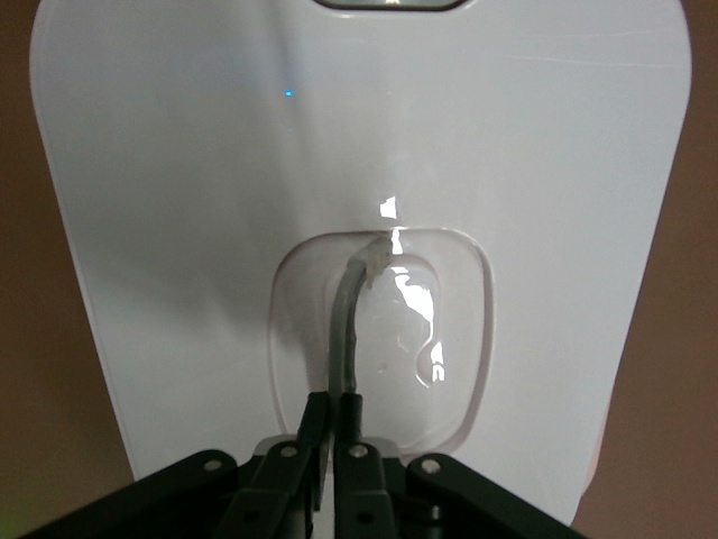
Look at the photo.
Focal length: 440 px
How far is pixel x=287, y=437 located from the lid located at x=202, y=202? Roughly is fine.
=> 10 cm.
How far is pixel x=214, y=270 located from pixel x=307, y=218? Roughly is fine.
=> 5 cm.
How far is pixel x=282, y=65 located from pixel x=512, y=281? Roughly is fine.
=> 14 cm.
